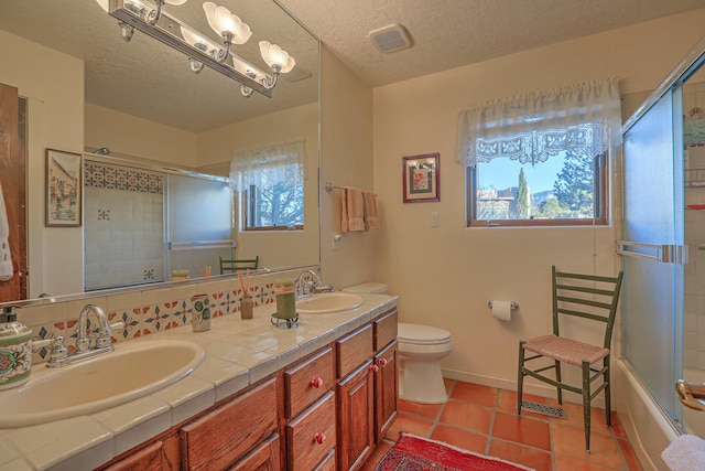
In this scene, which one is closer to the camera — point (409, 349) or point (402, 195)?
point (409, 349)

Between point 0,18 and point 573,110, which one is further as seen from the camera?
point 573,110

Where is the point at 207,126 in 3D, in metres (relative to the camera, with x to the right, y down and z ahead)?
(-0.67, -0.50, 1.49)

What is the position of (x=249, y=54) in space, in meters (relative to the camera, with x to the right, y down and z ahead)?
(-0.53, -0.94, 1.68)

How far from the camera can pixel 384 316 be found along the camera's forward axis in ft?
5.67

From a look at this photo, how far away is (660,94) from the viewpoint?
1501 mm

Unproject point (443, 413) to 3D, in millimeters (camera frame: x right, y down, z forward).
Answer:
(582, 1135, 2074)

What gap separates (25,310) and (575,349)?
97.2 inches

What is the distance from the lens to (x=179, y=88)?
1.38m

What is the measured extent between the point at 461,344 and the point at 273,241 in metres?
1.66

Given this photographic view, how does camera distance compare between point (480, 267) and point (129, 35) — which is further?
point (480, 267)

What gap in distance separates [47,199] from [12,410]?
59 centimetres

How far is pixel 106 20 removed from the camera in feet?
3.65

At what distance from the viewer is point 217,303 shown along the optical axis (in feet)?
4.77

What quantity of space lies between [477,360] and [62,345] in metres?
2.42

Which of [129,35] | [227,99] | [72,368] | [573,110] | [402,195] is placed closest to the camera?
[72,368]

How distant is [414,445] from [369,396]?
50 cm

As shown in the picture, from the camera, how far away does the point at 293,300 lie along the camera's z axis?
133 cm

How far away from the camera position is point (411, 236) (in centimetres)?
269

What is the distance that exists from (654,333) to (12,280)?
8.63 ft

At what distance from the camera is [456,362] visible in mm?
2521

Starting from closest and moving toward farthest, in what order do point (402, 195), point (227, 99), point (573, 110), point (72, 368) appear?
point (72, 368)
point (227, 99)
point (573, 110)
point (402, 195)

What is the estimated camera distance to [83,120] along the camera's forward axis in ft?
3.48
